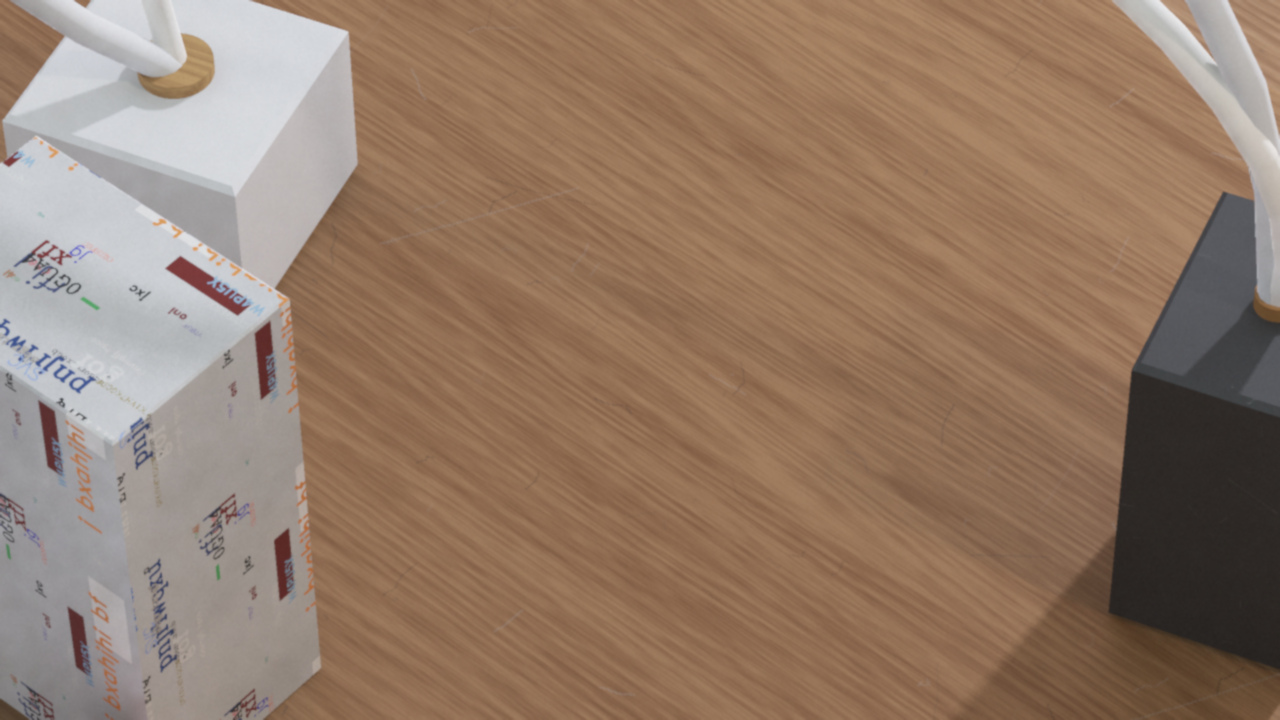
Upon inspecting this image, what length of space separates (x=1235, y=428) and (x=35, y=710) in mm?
359

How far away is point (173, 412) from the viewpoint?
1.399 meters

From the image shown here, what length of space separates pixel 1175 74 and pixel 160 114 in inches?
13.35

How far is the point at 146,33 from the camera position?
5.342ft

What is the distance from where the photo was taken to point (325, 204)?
165.9 centimetres

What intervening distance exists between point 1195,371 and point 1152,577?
88mm

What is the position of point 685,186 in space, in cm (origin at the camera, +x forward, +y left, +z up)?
(167.1, -1.5, 5.6)

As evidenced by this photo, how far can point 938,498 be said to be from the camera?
5.189ft

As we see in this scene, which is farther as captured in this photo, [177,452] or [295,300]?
[295,300]

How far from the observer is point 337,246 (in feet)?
5.426

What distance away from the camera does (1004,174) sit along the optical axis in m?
1.673

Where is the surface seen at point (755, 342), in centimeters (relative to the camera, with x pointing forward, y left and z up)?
(162.5, -3.6, 0.5)

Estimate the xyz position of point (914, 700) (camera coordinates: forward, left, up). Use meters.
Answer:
(1.530, -0.081, -0.100)

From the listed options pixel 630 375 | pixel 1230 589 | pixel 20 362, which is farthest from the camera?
pixel 630 375

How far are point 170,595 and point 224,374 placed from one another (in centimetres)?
7.4

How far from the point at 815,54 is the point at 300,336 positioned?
0.206 meters

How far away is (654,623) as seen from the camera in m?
1.550

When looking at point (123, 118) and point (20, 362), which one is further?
point (123, 118)

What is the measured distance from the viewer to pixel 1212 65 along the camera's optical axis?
141.9 centimetres

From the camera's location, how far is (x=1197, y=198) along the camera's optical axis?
1.665m

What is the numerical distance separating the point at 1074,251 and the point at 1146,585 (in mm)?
156

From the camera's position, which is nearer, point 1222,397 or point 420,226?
point 1222,397

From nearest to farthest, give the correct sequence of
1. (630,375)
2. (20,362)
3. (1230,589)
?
(20,362)
(1230,589)
(630,375)
